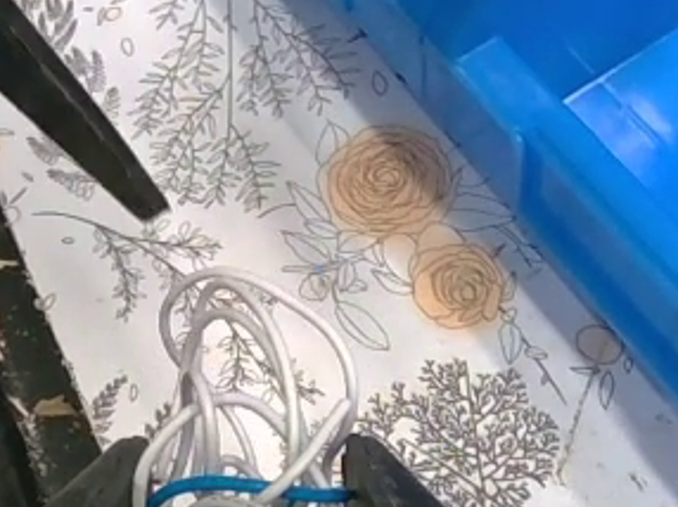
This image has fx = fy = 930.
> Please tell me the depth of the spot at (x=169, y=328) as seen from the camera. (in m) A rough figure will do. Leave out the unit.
0.28
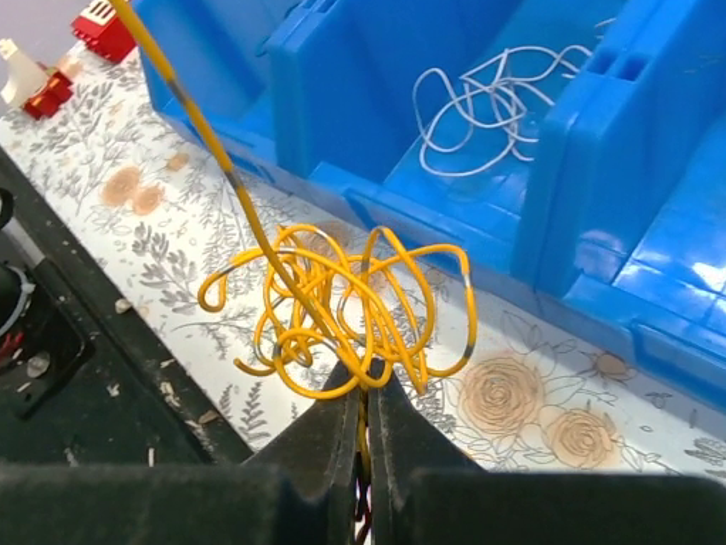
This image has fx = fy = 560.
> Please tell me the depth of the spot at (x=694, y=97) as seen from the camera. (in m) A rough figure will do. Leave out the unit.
0.24
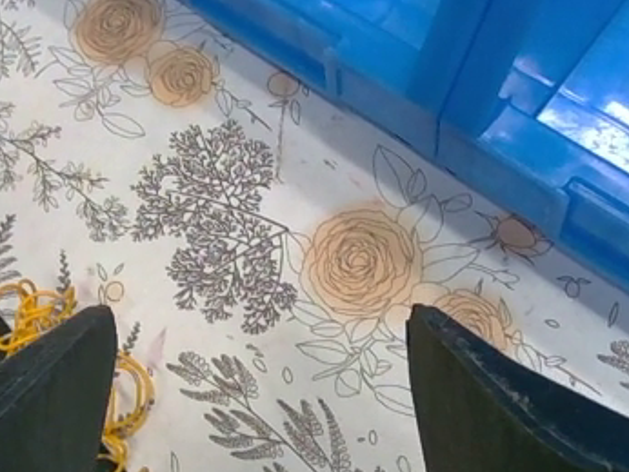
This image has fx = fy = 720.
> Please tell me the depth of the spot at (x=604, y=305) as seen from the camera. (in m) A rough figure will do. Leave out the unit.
0.24
